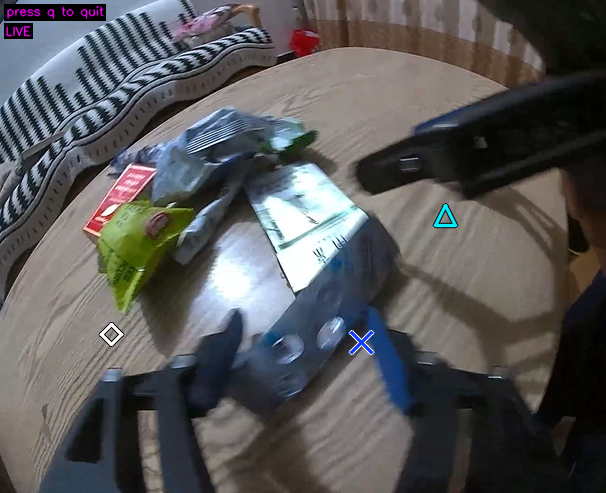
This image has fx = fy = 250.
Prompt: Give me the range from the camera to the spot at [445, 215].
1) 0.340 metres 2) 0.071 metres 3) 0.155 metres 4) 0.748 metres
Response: 3)

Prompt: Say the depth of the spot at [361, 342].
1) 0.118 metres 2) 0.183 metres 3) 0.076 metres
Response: 1)

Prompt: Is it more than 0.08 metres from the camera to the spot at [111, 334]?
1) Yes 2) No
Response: 1)

